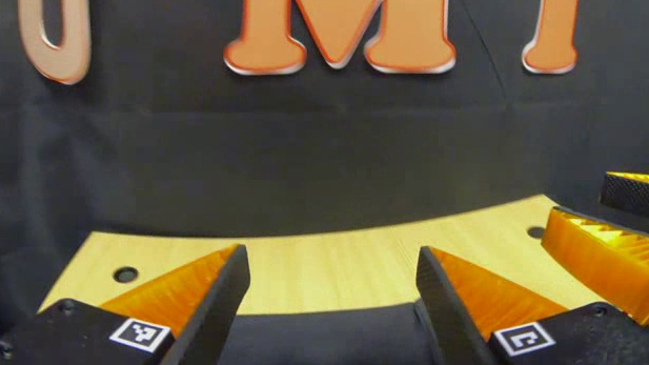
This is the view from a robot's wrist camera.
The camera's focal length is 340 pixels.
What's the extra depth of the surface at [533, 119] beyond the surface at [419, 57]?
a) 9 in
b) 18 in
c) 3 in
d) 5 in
d
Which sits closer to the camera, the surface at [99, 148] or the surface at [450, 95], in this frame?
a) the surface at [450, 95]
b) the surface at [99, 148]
b
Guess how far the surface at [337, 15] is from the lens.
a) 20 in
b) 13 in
b
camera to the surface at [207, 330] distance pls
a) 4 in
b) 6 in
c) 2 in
a
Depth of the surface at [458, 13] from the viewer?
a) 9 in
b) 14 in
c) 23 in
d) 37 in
b
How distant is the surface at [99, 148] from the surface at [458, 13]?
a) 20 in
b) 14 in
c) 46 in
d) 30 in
a
